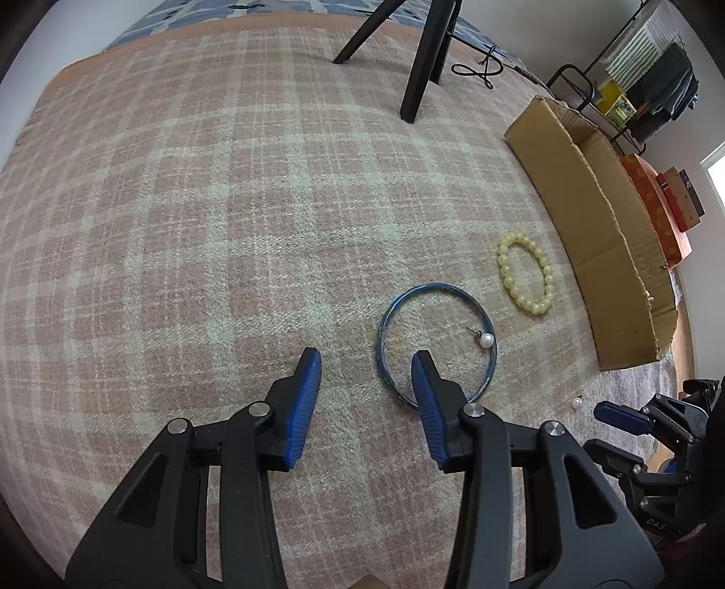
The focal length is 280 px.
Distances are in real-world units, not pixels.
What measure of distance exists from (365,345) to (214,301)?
7.5cm

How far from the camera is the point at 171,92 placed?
0.153 meters

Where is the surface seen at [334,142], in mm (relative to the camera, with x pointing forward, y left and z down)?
(170, 20, -97)

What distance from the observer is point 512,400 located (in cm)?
14.1

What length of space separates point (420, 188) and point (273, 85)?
0.498 feet

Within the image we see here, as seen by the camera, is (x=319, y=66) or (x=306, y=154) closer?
(x=306, y=154)

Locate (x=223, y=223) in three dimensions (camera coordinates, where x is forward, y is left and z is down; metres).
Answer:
(0.132, 0.074, -0.033)

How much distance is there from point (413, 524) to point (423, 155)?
0.779ft

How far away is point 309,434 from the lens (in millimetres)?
112

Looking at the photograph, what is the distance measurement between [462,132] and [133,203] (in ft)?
0.869

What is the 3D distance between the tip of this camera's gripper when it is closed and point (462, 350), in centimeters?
5.5

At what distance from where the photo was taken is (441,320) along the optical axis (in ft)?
0.475

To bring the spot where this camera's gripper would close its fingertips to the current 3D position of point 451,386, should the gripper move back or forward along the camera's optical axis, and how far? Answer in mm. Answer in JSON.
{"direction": "back", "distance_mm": 41}

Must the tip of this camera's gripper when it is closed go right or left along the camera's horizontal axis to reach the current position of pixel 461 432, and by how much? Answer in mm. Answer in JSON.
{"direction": "right", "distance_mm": 29}

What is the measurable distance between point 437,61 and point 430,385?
318mm

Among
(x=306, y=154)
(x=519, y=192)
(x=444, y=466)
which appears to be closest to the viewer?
(x=444, y=466)

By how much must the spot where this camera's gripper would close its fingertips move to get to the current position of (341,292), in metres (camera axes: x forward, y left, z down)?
(0.006, 0.011, -0.032)

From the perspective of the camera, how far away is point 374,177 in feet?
0.546

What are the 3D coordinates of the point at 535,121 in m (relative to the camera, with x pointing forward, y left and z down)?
(0.183, -0.154, -0.149)

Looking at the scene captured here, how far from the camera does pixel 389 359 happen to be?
13.2 cm

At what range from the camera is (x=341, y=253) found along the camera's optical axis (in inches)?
5.65

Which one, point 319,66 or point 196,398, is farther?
point 319,66

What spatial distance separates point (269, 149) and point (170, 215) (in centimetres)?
7.4

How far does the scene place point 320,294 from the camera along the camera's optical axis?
0.438 ft

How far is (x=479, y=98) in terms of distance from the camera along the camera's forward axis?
10.24 inches

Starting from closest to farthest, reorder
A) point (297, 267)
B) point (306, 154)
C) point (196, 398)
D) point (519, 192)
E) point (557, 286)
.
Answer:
1. point (196, 398)
2. point (297, 267)
3. point (306, 154)
4. point (557, 286)
5. point (519, 192)
